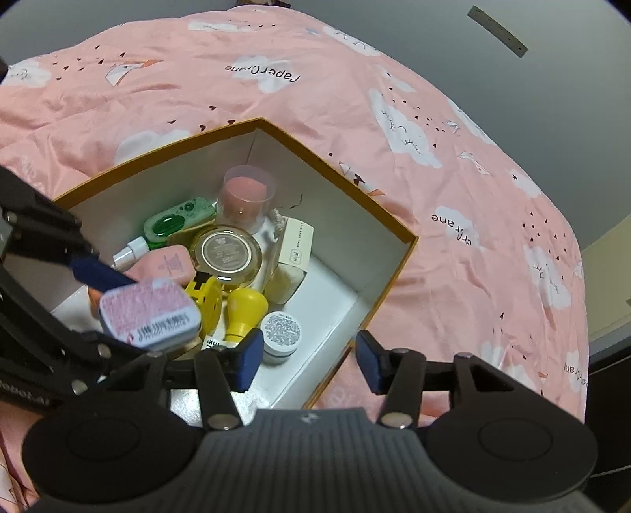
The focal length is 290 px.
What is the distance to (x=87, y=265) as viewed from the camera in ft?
0.440

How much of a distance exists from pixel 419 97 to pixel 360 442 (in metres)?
1.017

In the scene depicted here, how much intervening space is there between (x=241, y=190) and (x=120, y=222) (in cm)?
13.1

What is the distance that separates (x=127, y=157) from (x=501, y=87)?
80.03 inches

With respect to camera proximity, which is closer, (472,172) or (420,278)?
(420,278)

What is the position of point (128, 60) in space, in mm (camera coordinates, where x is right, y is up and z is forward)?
(-379, 431, 421)

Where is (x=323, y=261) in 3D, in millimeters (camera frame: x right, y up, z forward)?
(16, 6, 353)

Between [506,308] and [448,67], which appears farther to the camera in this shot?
[448,67]

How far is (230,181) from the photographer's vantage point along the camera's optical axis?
30.0 centimetres

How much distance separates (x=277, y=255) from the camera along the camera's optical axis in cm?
26.5

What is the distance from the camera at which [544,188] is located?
1581 millimetres

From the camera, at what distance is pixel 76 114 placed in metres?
0.314

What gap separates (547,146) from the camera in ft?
4.567

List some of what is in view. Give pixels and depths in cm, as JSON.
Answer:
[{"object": "small white jar", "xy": [280, 330], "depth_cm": 25.3}]

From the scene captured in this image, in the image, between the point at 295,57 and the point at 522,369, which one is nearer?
the point at 522,369

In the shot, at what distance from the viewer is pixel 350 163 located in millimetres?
473

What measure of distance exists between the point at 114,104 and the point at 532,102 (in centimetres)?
212.3

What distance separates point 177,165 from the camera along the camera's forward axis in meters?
0.241
